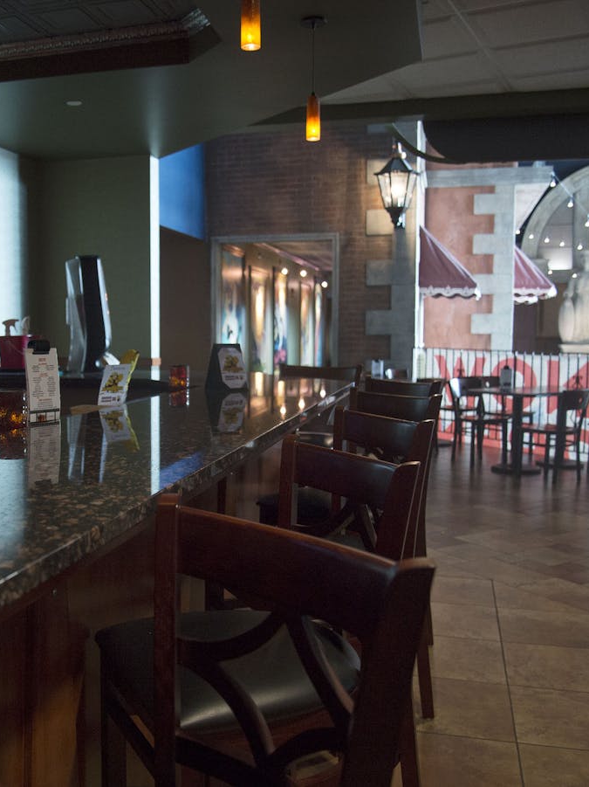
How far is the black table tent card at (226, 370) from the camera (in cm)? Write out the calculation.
Edges: (226, 343), (226, 391)
Real span ~ 21.5 cm
Span in the image = 391 - 343 = 48 px
Focal length ~ 770 px
Depth = focal length * real span / span in the image = 770 * 21.5 / 48 = 344.9 cm
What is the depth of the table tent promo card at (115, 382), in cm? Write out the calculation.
Edges: (129, 350), (112, 407)
Real span ~ 20.0 cm
Span in the image = sqrt((129 - 112)**2 + (407 - 350)**2) = 59 px
Depth = focal length * real span / span in the image = 770 * 20.0 / 59 = 261.0 cm
